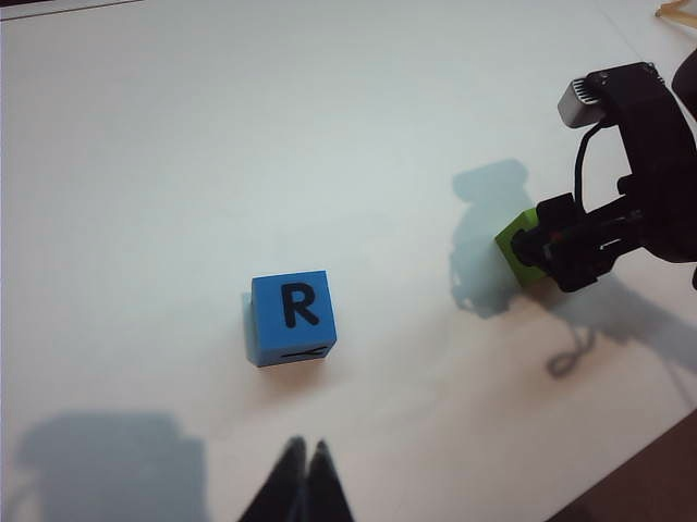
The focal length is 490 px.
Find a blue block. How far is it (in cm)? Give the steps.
Location: (292, 315)
Edge pixels: (255, 322), (332, 312)
Span in the image = sqrt((332 - 255)^2 + (322 - 312)^2) = 78 px
Real span ≈ 5.1 cm
Distance = focal length * real span / span in the image = 490 * 5.1 / 78 = 32.0 cm
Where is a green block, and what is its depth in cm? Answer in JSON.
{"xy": [509, 239], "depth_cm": 42.9}
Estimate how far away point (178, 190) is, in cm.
39.7
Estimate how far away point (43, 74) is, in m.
0.412
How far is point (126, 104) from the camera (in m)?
0.418
